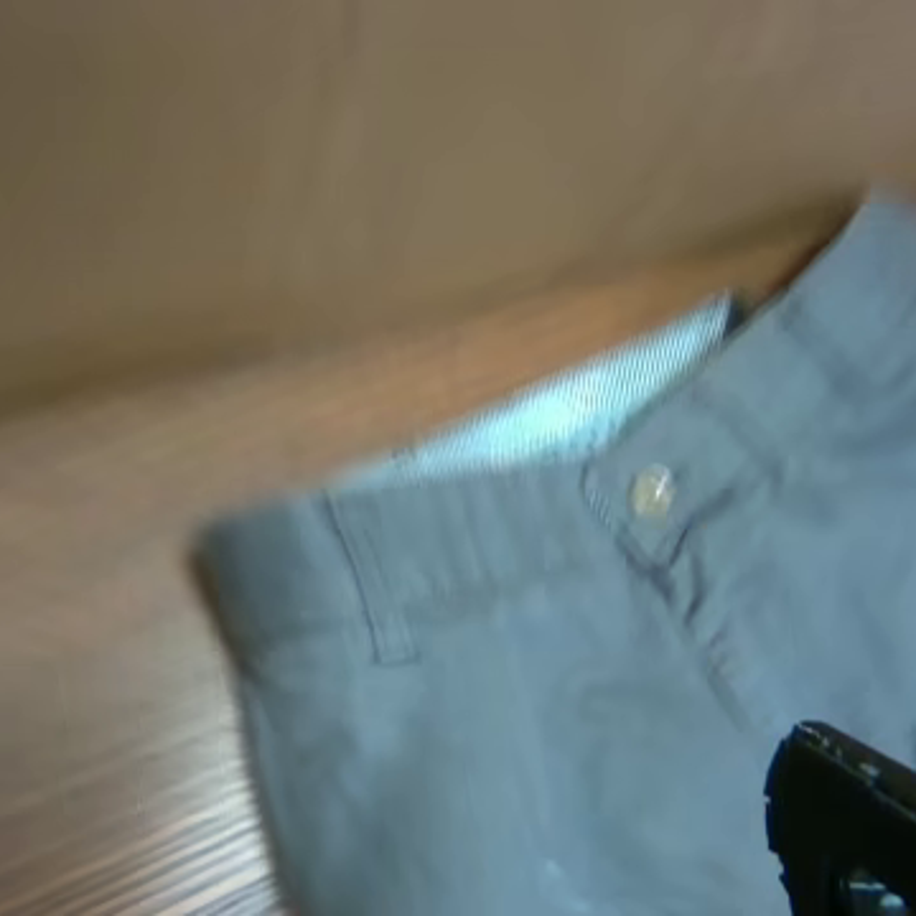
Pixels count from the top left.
[request] If the pale button near [655, 482] were reflected across the gripper in the camera view, which side of the gripper would it end up on, left or right?
[reply] left
[request] If the pale button near [655, 482] were pushed a little toward the right edge of the frame, would it get farther from the centre?
[reply] yes
